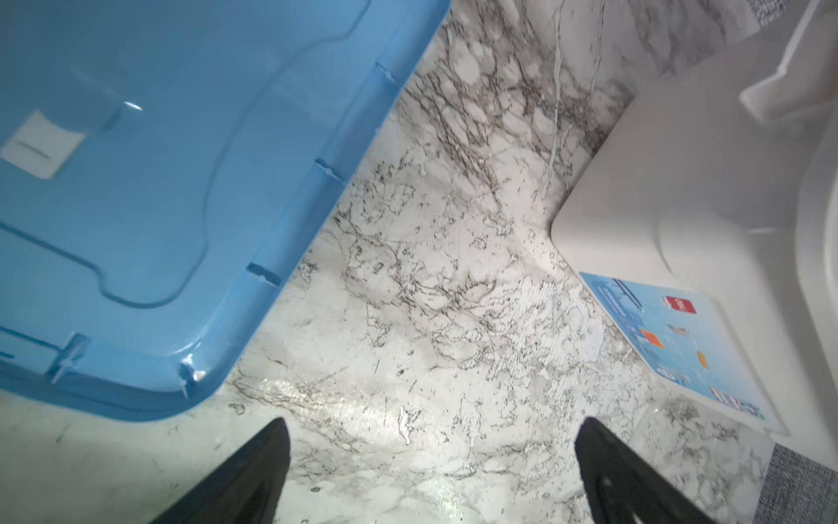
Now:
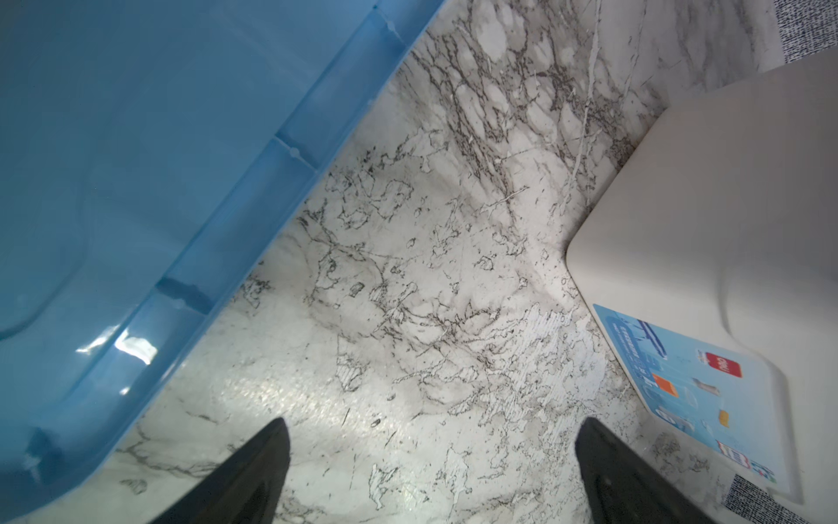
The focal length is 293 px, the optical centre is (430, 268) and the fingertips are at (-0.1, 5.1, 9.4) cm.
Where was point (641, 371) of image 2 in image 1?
[632, 329]
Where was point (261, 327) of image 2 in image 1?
[313, 297]
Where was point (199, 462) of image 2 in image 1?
[276, 395]
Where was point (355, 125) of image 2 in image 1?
[368, 147]
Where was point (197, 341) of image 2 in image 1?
[272, 305]
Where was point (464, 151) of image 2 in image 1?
[452, 157]
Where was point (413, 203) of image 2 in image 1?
[415, 200]
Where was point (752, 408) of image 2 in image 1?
[715, 342]
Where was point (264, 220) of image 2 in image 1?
[311, 220]
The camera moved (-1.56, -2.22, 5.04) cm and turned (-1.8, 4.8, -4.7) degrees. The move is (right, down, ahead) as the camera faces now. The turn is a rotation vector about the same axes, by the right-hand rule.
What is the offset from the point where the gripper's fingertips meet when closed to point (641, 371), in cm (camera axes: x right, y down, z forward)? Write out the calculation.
In image 1: (632, 329)
Lens distortion: small
Corrected for the turn = (632, 329) rotated by (1.8, -4.8, 4.7) degrees = (592, 331)
Disparity in x = 592 - 641 = -49 px
Pixels from centre = 592 - 430 = 162 px
Depth = (focal length * move right - pixels from centre * move ahead) / disparity = (293 * (-1.56) - 162 * 5.04) / (-49) = (-457.08 - 816.48) / (-49) = -1273.56 / (-49) = 26.0 cm
Right of the camera: about 18.7 cm
Down from the camera: about 8.4 cm
From the fingertips = (right, down, depth) - fingertips = (18.7, 8.4, 26.0) - (-0.1, 5.1, 9.4) = (18.8, 3.3, 16.6) cm
Would closing now pinch that exact spot? no
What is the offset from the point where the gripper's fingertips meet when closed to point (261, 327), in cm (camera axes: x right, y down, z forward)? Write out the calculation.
In image 1: (313, 297)
Lens distortion: small
Corrected for the turn = (313, 297) rotated by (1.8, -4.8, 4.7) degrees = (282, 278)
Disparity in y = 278 - 327 = -49 px
Pixels from centre = 278 - 268 = 10 px
Depth = (focal length * move down - pixels from centre * move ahead) / disparity = (293 * (-2.22) - 10 * 5.04) / (-49) = (-650.46 - 50.4) / (-49) = -700.86 / (-49) = 14.3 cm
Right of the camera: about -8.3 cm
Down from the camera: about 2.7 cm
From the fingertips = (right, down, depth) - fingertips = (-8.3, 2.7, 14.3) - (-0.1, 5.1, 9.4) = (-8.2, -2.4, 4.9) cm
Would closing now pinch that exact spot? no
